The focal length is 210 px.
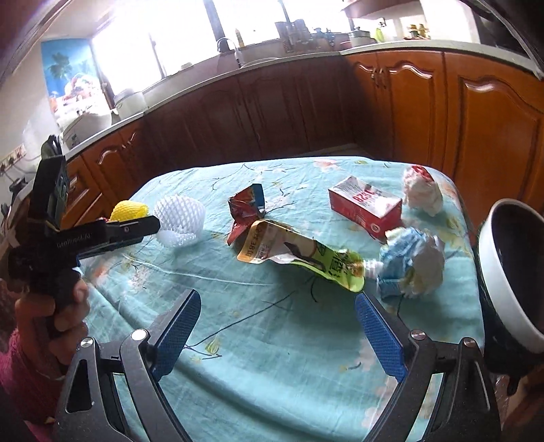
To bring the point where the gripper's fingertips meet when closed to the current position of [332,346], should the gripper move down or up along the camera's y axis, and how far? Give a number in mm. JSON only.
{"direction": "down", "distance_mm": 54}

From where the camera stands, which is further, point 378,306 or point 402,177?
point 402,177

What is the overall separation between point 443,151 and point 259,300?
81.1 cm

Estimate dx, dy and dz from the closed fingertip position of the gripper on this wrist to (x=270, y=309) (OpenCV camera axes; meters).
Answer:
(-0.007, 0.035, 0.058)

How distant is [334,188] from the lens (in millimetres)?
254

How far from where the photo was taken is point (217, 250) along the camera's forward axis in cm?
27.2

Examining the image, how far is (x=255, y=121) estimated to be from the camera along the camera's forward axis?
1239 millimetres

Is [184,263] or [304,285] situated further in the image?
[184,263]

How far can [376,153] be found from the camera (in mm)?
1104

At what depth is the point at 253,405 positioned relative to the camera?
0.386 feet

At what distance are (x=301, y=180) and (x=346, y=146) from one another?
4.021 ft

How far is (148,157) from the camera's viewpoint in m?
1.164

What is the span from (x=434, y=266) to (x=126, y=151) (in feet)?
4.460

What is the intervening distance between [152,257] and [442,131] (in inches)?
36.32

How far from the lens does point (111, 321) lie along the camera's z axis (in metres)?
0.210

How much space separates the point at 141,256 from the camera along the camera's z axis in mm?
314

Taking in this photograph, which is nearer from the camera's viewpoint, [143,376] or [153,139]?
[143,376]

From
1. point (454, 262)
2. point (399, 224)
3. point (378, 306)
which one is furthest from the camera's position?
point (399, 224)

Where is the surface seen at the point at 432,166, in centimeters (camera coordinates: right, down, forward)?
(63.5, -27.1, 64.2)

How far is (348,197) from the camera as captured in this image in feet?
0.765

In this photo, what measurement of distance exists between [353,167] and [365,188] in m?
0.117

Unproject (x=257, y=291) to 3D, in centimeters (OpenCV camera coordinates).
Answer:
(-1.9, 5.9, 20.7)

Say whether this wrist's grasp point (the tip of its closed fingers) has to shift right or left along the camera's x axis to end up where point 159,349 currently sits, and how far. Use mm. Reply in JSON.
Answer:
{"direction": "left", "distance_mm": 46}

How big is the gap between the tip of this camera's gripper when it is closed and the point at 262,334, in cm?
6.8

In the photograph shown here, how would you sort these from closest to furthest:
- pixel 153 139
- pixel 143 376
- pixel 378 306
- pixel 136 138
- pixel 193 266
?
pixel 143 376, pixel 378 306, pixel 193 266, pixel 136 138, pixel 153 139

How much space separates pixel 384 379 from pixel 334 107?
4.769ft

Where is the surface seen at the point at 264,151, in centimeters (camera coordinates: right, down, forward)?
(-8.5, -56.5, 138.4)
